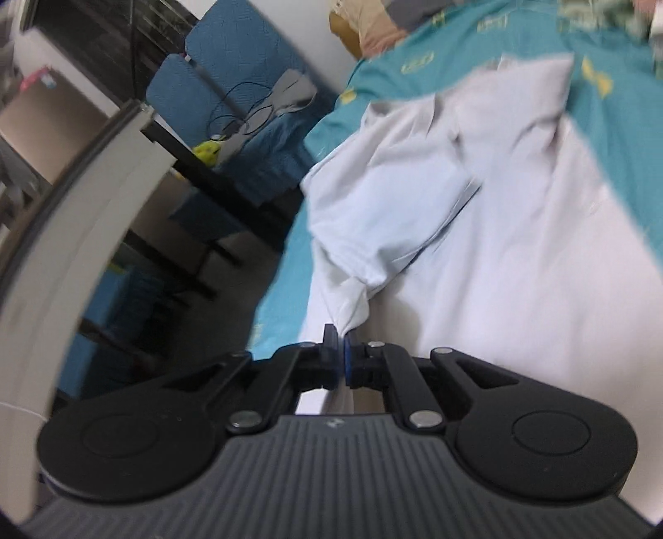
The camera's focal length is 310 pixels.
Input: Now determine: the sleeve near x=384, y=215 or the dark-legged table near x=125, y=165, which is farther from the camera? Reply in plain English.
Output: Comparing the dark-legged table near x=125, y=165 and the sleeve near x=384, y=215, the more distant object is the dark-legged table.
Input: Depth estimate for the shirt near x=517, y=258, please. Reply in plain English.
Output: The camera sees the shirt near x=517, y=258 at a depth of 15.9 centimeters.
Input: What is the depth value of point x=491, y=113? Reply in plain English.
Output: The estimated depth of point x=491, y=113 from the camera is 23.1 centimeters.
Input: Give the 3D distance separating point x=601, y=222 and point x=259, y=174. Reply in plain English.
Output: The 3D distance between point x=601, y=222 and point x=259, y=174 comes to 100.9 centimeters.
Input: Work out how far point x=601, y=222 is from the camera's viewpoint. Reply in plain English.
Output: Point x=601, y=222 is at a depth of 13.2 centimeters.
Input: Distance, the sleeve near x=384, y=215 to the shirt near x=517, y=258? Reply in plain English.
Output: The sleeve near x=384, y=215 and the shirt near x=517, y=258 sit about 12.0 centimeters from each other.
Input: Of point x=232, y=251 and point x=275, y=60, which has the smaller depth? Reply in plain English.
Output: Point x=232, y=251 and point x=275, y=60 differ in depth, and the closer of them is point x=275, y=60.
